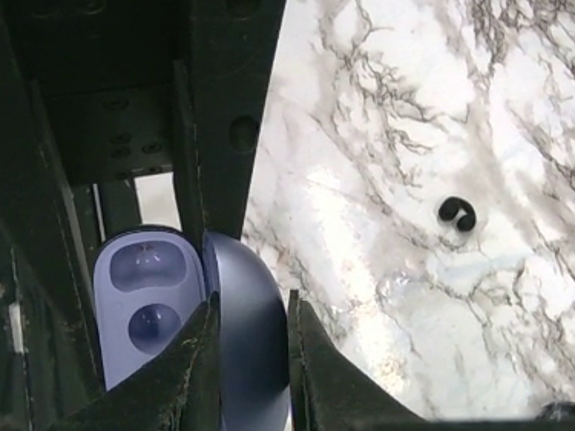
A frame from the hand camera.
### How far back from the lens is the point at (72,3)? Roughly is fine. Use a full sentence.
From the lens, the point at (72,3) is about 0.13 m away.

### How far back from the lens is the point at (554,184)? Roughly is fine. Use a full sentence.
From the lens, the point at (554,184) is about 0.43 m away.

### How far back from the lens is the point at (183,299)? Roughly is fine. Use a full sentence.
From the lens, the point at (183,299) is about 0.15 m away.

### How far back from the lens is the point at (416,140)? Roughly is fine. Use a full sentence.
From the lens, the point at (416,140) is about 0.45 m away.

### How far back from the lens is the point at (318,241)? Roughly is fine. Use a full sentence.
From the lens, the point at (318,241) is about 0.42 m away.

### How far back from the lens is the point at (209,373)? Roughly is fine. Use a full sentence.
From the lens, the point at (209,373) is about 0.11 m away.

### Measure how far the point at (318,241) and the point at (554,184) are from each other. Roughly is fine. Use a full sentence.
The point at (318,241) and the point at (554,184) are 0.17 m apart.

